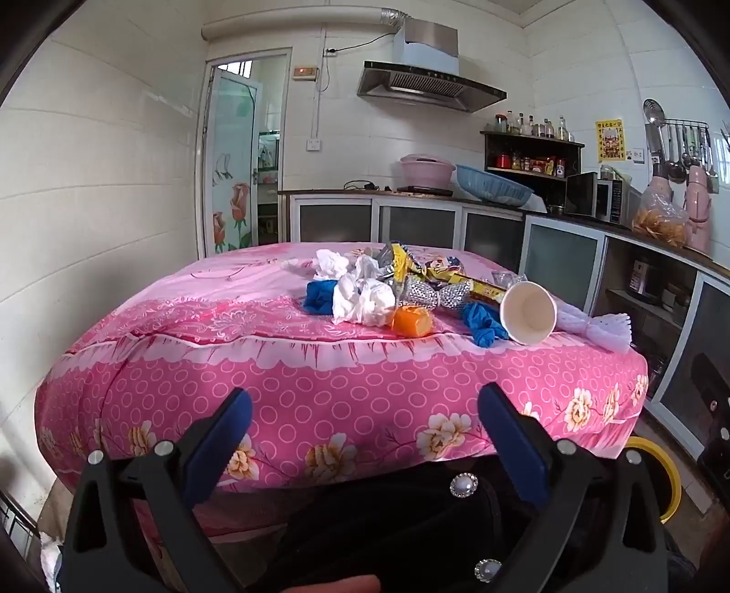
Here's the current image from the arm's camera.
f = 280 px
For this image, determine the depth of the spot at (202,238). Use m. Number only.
1.8

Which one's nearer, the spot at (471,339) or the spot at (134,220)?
spot at (471,339)

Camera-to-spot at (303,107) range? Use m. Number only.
1.6

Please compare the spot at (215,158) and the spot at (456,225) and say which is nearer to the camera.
spot at (456,225)

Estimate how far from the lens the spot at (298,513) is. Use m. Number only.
0.2

